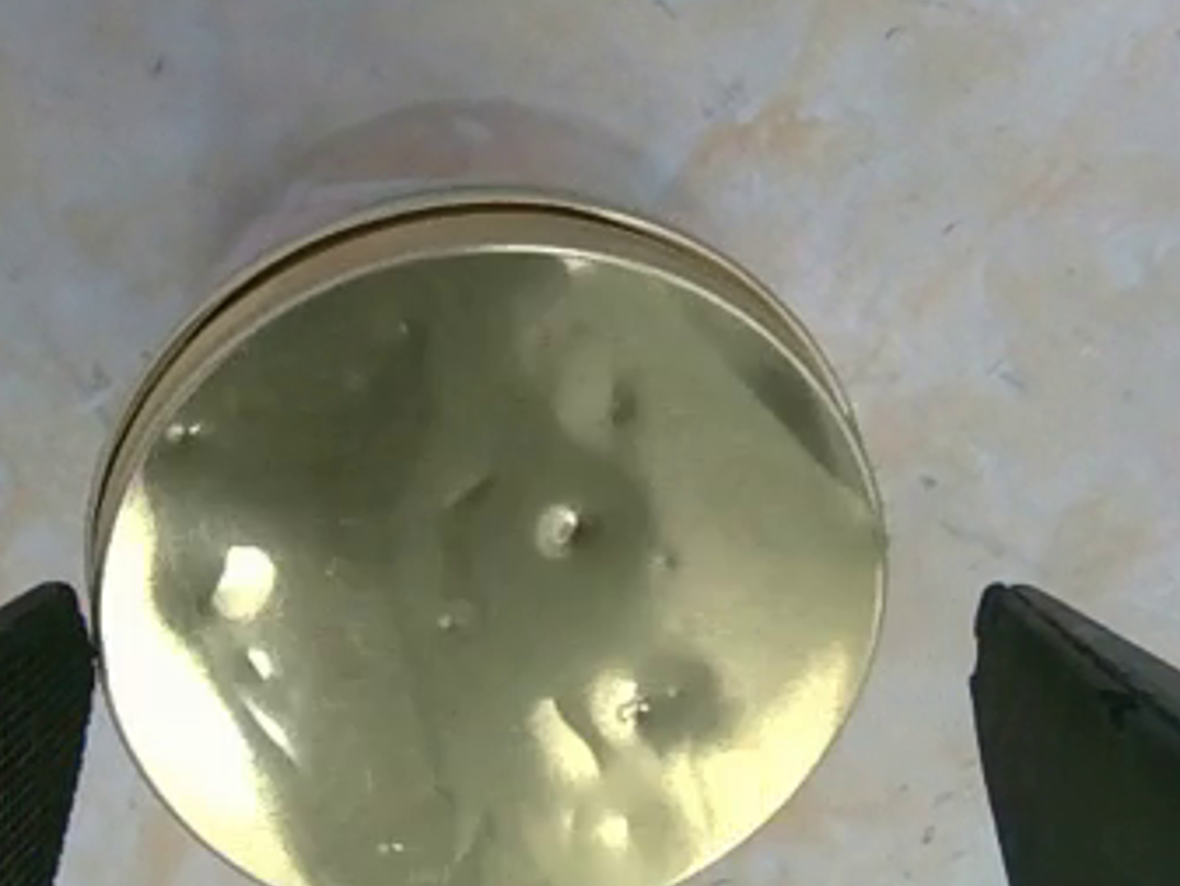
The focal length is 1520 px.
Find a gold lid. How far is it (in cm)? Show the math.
Pixel: (481, 544)
Endpoints: (96, 567), (880, 567)
Span in the image = 880 - 96 = 784 px
Real span ≈ 8.1 cm
Depth = focal length * real span / span in the image = 1520 * 8.1 / 784 = 15.7 cm
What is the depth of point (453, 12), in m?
0.200
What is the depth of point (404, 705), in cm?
15.8
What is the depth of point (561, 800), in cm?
16.4
